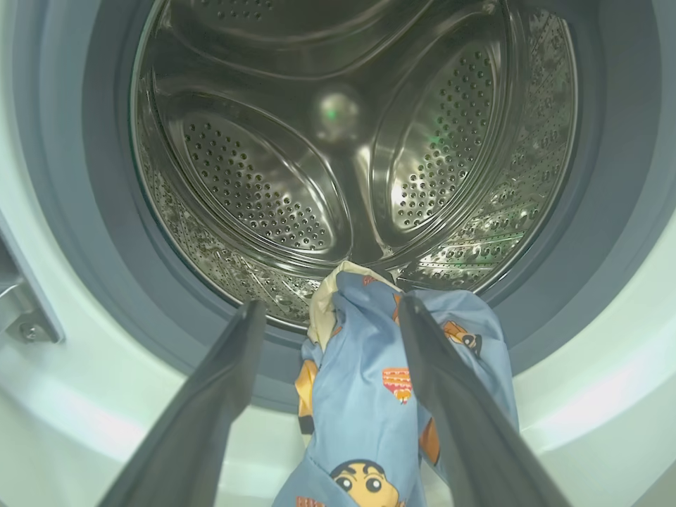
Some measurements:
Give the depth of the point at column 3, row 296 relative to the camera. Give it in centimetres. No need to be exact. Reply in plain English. The range from the camera to the point at column 3, row 296 is 17 centimetres.
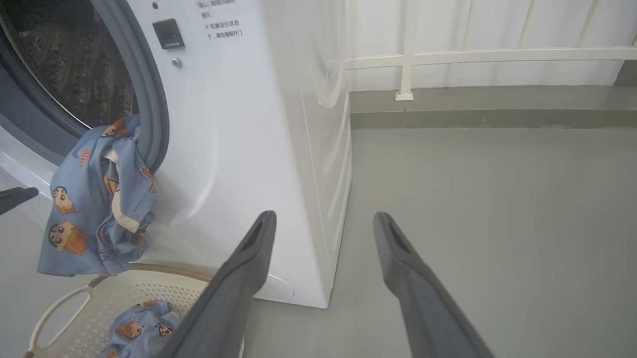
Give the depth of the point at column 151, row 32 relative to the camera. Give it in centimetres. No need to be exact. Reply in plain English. The range from the camera to the point at column 151, row 32 is 22 centimetres.
